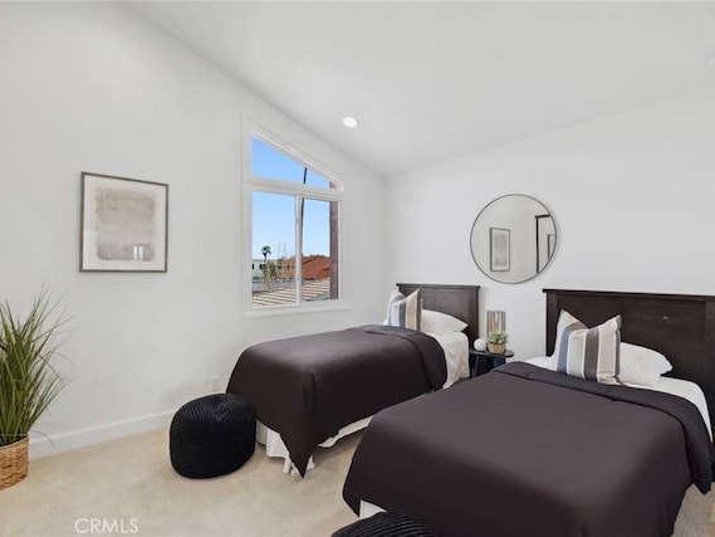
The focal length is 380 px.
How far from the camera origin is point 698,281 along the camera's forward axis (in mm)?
2501

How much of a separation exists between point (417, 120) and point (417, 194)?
1.07 m

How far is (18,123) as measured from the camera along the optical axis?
259 centimetres

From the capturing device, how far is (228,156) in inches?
142

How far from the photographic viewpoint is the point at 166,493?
218 cm

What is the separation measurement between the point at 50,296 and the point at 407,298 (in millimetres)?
2963

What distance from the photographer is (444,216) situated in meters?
4.16

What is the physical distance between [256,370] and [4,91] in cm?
257

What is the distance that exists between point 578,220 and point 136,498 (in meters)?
3.60

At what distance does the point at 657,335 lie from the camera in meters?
2.60

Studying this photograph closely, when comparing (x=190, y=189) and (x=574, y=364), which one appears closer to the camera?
(x=574, y=364)

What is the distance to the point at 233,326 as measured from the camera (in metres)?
3.62

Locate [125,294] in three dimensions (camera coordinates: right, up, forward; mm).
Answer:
(-1868, -211, 3027)

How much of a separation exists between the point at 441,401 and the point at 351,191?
308 cm

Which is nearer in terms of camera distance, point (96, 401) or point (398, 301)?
point (96, 401)

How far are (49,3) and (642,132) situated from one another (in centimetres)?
437

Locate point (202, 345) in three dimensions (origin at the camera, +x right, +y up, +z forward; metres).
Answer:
(-1.40, -0.69, 3.43)

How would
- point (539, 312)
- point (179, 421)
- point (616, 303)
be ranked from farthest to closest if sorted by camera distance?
point (539, 312)
point (616, 303)
point (179, 421)

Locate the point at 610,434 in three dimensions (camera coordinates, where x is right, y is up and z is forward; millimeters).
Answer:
(1053, -691, 1597)

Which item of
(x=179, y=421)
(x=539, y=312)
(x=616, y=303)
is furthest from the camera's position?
(x=539, y=312)

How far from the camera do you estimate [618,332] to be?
2.35 metres

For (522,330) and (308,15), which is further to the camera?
(522,330)

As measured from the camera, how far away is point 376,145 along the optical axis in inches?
162
